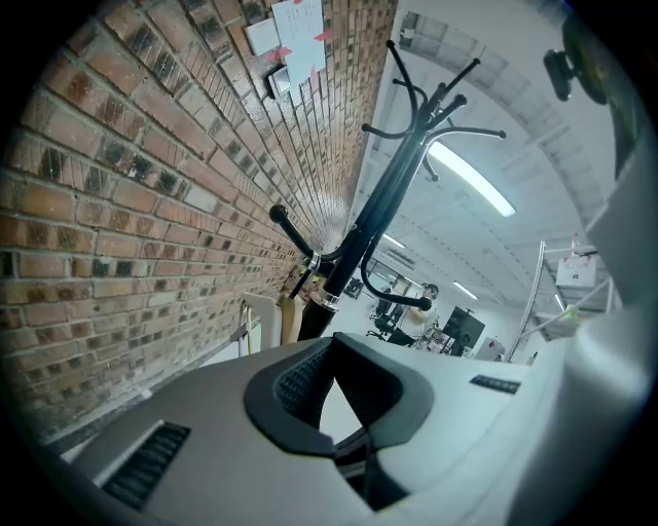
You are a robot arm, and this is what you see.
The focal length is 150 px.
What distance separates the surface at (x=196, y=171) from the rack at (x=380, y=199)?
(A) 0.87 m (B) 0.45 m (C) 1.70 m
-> B
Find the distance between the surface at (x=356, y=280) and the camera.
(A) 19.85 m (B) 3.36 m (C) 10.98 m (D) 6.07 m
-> D
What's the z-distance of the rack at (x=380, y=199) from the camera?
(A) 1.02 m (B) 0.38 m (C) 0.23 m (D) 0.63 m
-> C
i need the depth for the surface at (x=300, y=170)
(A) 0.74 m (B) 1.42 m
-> A
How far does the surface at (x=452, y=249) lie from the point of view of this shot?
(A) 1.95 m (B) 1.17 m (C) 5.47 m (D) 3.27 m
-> D
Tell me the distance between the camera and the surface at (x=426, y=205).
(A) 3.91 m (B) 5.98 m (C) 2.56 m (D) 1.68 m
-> C
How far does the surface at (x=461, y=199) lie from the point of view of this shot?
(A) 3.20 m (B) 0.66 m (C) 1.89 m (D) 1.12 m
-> C
